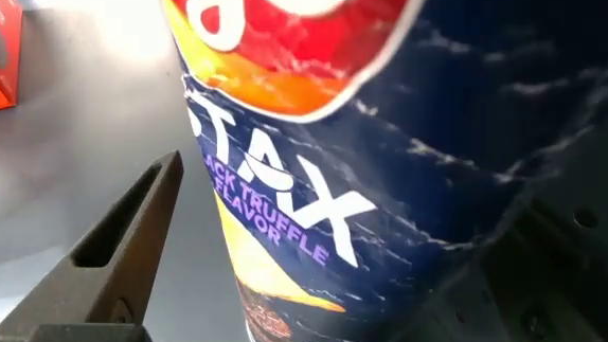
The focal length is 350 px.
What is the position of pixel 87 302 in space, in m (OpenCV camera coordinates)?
(-0.042, 0.025, 0.065)

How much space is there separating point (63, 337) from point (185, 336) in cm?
12.3

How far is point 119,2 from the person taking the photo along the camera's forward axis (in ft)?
1.347

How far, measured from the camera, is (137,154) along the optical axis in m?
0.247

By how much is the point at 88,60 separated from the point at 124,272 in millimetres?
328

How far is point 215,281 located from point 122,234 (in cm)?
11.0

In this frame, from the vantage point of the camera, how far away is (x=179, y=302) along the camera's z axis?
178mm

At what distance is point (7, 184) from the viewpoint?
227mm

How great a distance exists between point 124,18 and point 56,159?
8.59 inches

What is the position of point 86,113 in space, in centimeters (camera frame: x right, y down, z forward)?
(-17.7, -4.7, 27.7)

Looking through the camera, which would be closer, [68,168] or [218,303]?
[218,303]

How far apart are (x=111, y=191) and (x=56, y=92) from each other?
0.139 meters

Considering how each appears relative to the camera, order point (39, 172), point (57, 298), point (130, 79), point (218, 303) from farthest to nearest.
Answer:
point (130, 79) > point (39, 172) > point (218, 303) > point (57, 298)

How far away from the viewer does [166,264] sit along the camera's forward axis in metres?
0.192

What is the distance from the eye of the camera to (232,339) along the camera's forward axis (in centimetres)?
16.8

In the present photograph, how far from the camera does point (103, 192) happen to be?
0.224 metres

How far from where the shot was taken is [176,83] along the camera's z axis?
1.005 feet

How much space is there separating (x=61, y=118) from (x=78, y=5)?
216mm

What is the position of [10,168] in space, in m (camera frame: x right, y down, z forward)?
(-0.207, -0.001, 0.237)

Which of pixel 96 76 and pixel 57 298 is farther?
pixel 96 76

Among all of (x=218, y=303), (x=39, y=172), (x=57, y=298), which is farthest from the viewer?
(x=39, y=172)

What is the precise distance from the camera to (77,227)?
0.207 meters

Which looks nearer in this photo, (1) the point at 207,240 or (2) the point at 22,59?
(1) the point at 207,240
